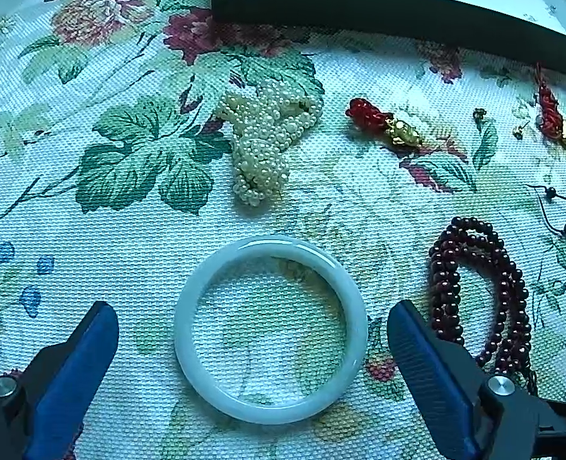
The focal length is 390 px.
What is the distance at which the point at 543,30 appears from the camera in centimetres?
19.8

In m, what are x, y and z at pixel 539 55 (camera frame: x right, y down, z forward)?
(0.195, -0.125, 0.221)

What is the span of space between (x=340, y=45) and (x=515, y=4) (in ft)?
0.72

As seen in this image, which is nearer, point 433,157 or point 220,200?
point 220,200

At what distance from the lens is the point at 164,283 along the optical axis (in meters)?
0.14

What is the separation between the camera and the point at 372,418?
0.433 feet

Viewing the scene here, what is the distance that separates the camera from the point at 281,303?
147mm

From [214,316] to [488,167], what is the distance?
0.511 ft

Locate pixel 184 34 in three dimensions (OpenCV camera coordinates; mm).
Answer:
(-56, -114, 202)

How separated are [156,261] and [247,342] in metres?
0.05

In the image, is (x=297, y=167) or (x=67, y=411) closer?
(x=67, y=411)

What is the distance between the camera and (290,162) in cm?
17.2

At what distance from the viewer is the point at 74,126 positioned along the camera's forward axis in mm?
169

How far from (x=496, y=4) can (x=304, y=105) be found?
23.6cm

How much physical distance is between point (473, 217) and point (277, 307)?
104 mm

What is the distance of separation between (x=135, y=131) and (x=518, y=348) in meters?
0.20

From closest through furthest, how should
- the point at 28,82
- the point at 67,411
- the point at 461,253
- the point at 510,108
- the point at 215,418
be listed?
the point at 67,411
the point at 215,418
the point at 461,253
the point at 28,82
the point at 510,108

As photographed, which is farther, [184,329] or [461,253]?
[461,253]

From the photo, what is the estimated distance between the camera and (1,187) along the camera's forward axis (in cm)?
15.2

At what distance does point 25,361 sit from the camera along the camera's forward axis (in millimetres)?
124

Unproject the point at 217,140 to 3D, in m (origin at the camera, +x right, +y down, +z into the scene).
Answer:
(-0.030, -0.041, 0.173)

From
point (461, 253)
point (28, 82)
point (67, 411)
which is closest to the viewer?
point (67, 411)

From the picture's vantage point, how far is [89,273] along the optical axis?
14.2 centimetres
